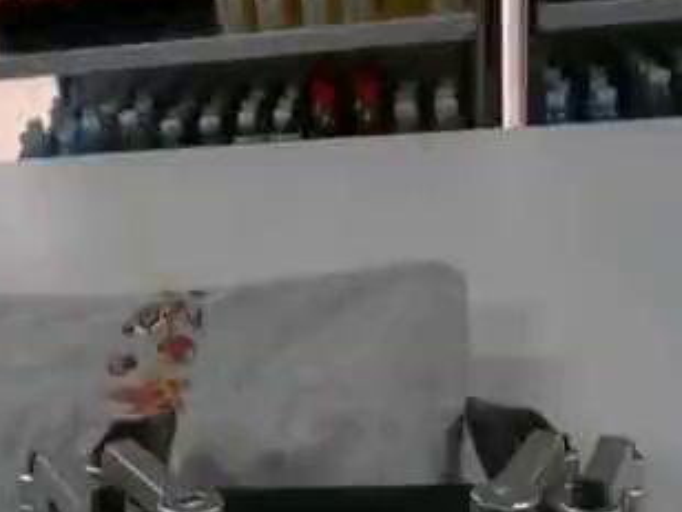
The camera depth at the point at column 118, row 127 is 136.9 cm.
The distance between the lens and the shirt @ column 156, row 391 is 29.7 cm.
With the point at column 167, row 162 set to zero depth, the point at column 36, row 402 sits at -24.6 cm.
